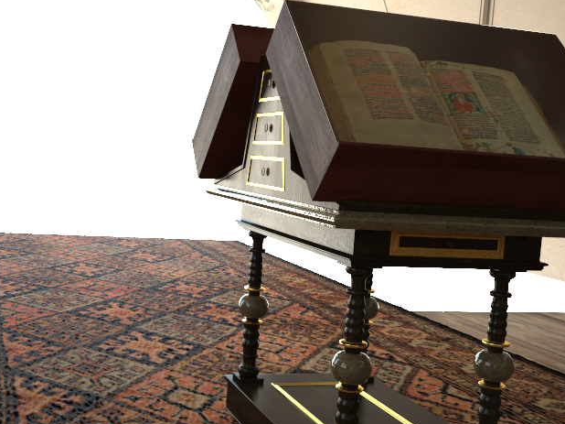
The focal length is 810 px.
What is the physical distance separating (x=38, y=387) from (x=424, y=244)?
239 centimetres

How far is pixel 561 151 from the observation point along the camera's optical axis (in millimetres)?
2974

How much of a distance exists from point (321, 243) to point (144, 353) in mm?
2403

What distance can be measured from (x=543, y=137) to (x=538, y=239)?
1.51ft

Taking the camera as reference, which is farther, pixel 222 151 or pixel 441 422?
pixel 222 151

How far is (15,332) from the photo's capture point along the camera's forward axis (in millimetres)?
5514

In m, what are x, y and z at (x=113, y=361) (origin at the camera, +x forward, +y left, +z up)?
(5.00, 1.05, -0.93)

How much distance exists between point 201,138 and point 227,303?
3.30m

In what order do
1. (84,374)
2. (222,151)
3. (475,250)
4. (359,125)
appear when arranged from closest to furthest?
(359,125) < (475,250) < (222,151) < (84,374)

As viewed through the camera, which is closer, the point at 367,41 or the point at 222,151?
the point at 367,41

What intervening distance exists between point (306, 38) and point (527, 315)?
5766 mm

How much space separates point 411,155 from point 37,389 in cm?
263

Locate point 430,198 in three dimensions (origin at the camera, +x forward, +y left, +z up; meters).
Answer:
(2.92, -0.52, 0.05)

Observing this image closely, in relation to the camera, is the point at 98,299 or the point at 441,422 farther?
the point at 98,299

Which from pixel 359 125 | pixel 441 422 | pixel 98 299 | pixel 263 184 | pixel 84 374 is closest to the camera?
pixel 359 125

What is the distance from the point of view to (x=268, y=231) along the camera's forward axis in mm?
3754

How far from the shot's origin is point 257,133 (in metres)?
3.66

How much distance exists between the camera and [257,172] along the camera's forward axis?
363cm

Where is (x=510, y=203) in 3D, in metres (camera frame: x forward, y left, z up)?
(3.05, -0.83, 0.03)

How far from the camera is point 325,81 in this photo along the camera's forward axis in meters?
2.84

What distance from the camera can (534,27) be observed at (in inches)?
457

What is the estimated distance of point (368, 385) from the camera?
4307 mm

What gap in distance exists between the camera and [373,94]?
9.42 feet
